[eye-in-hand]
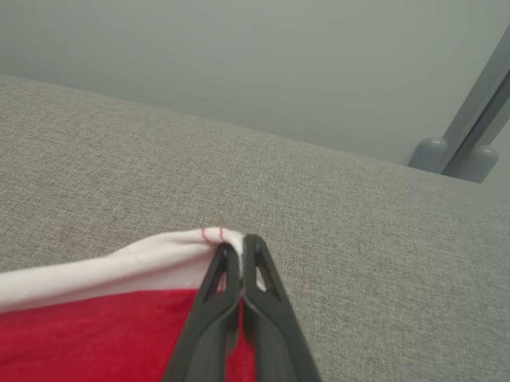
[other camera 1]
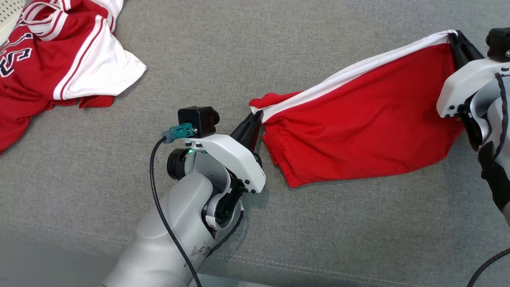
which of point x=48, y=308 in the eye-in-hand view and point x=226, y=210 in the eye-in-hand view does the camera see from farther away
point x=226, y=210 in the eye-in-hand view
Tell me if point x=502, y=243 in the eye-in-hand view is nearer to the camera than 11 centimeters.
no
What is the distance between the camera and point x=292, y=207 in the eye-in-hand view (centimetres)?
18.3 centimeters
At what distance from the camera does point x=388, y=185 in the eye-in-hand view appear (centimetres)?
21.0 centimeters
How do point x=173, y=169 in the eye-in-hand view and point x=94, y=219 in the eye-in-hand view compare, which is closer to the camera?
point x=94, y=219 in the eye-in-hand view
